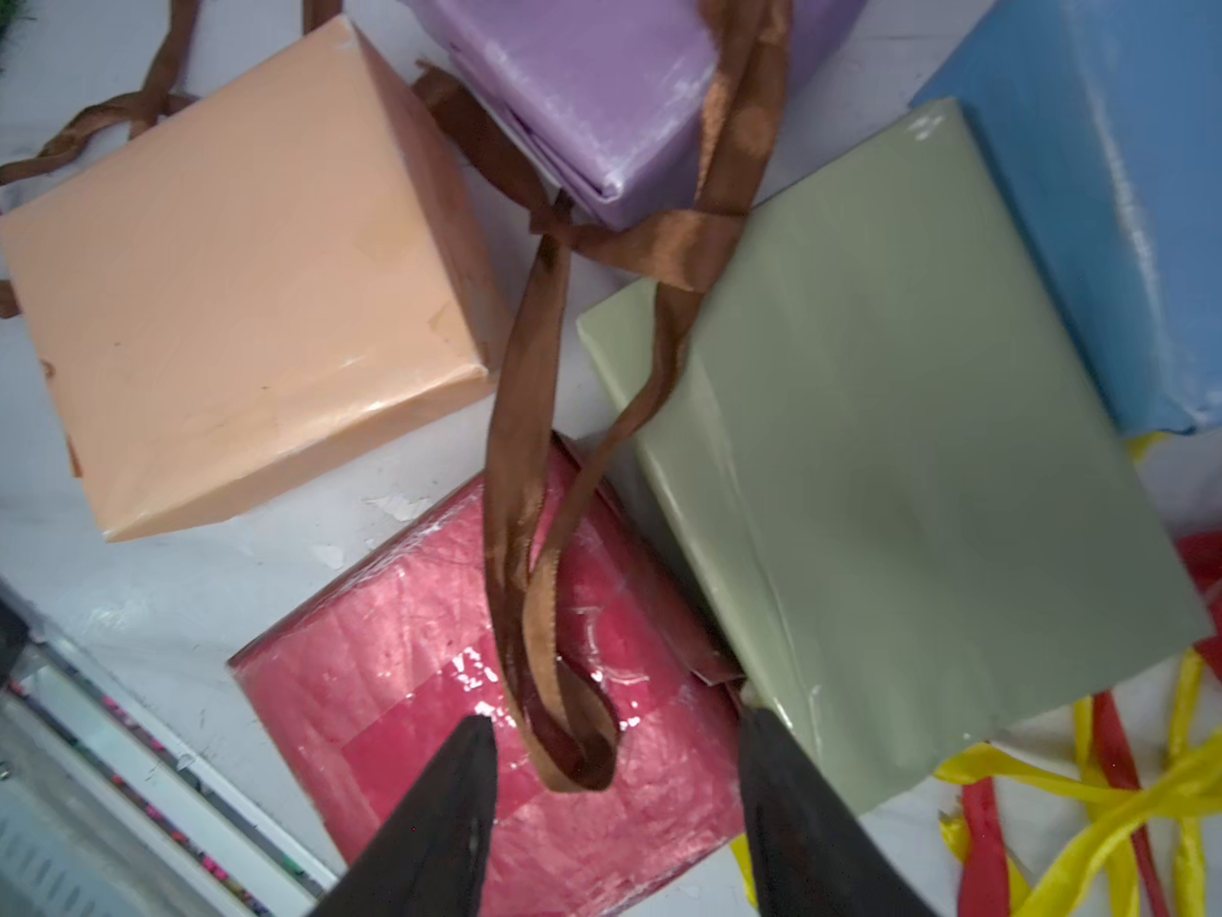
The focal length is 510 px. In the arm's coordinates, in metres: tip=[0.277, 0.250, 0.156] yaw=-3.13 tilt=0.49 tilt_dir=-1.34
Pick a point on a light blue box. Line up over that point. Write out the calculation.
Light blue box: at (1162, 119)
Where the gripper would land: (638, 628)
Gap right in the image ≈ 0.139 m
Gap up in the image ≈ 0.133 m
Image right, in the arm's axes = (cos(yaw), sin(yaw)) = (cos(-3.13), sin(-3.13)) = (-1.000, -0.012)
Image up, in the arm's axes = (-sin(yaw), cos(yaw)) = (0.012, -1.000)
Move = gap right · image right + gap up · image up = 0.139 · (-1.000, -0.012) + 0.133 · (0.012, -1.000) = (-0.137, -0.135) m
Target = tip + move = (0.277, 0.250) + (-0.137, -0.135) = (0.140, 0.115) m
Distance to move = √((-0.137)² + (-0.135)²) = 0.192 m
Lined up before the move (within 0.02 m)? 0.192 ≥ 0.02, so no
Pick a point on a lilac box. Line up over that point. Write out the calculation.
Lilac box: at (592, 74)
Where the gripper would land: (638, 628)
Gap right in the image ≈ -0.013 m
Gap up in the image ≈ 0.155 m
Image right, in the arm's axes = (cos(yaw), sin(yaw)) = (cos(-3.13), sin(-3.13)) = (-1.000, -0.012)
Image up, in the arm's axes = (-sin(yaw), cos(yaw)) = (0.012, -1.000)
Move = gap right · image right + gap up · image up = -0.013 · (-1.000, -0.012) + 0.155 · (0.012, -1.000) = (0.015, -0.155) m
Target = tip + move = (0.277, 0.250) + (0.015, -0.155) = (0.292, 0.095) m
Distance to move = √(0.015² + (-0.155)²) = 0.156 m
Lined up before the move (within 0.02 m)? 0.156 ≥ 0.02, so no
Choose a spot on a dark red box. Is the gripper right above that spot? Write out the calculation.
Dark red box: at (368, 673)
Where the gripper would land: (638, 628)
Gap right in the image ≈ -0.089 m
Gap up in the image ≈ -0.018 m
Image right, in the arm's axes = (cos(yaw), sin(yaw)) = (cos(-3.13), sin(-3.13)) = (-1.000, -0.012)
Image up, in the arm's axes = (-sin(yaw), cos(yaw)) = (0.012, -1.000)
Move = gap right · image right + gap up · image up = -0.089 · (-1.000, -0.012) + (-0.018) · (0.012, -1.000) = (0.089, 0.019) m
Target = tip + move = (0.277, 0.250) + (0.089, 0.019) = (0.366, 0.269) m
Distance to move = √(0.089² + 0.019²) = 0.091 m
Lined up (within 0.02 m)? 0.091 ≥ 0.02, so no
